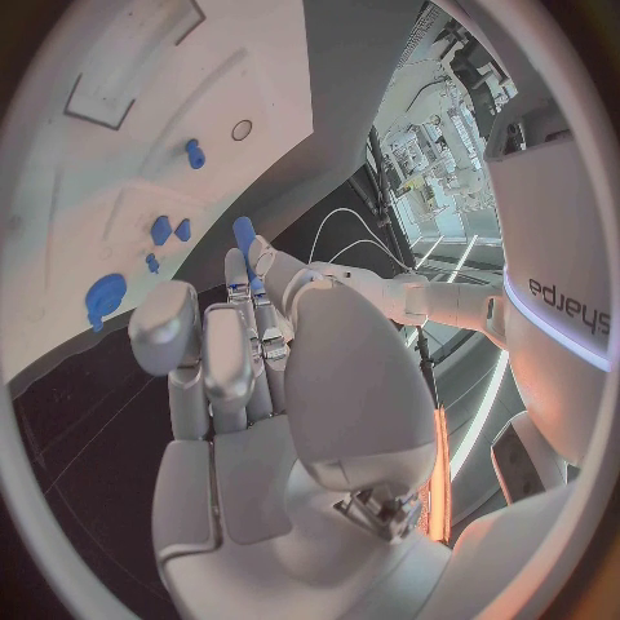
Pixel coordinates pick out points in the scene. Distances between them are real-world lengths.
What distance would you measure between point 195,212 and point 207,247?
0.14m

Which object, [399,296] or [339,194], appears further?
[339,194]

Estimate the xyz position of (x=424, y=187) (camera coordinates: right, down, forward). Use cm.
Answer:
(239.9, -194.1, 266.4)

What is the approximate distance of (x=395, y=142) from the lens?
7.730 ft

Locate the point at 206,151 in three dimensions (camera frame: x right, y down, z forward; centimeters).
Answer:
(-8.9, -11.6, 12.0)

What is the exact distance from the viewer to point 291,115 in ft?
0.50

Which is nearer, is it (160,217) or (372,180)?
(160,217)

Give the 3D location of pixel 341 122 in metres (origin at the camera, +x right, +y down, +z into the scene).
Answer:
(0.062, -0.245, 0.218)

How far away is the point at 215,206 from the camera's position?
0.21 m

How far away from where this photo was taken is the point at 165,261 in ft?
0.74

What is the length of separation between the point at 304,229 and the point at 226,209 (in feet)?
1.53

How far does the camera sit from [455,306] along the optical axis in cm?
31.2

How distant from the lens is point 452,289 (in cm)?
32.2

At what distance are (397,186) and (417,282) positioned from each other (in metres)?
3.37

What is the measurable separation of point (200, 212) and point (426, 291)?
0.48 m

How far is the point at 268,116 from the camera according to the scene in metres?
0.14

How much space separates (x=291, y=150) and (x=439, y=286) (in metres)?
0.41

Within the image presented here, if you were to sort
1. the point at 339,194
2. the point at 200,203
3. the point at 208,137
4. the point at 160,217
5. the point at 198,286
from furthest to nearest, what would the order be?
1. the point at 339,194
2. the point at 198,286
3. the point at 200,203
4. the point at 160,217
5. the point at 208,137

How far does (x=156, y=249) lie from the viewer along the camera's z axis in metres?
0.18

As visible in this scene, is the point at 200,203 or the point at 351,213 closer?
the point at 200,203

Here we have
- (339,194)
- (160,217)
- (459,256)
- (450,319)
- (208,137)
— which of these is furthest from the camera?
(459,256)

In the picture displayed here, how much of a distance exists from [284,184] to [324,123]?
13.0 centimetres

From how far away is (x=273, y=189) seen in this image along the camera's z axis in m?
0.30
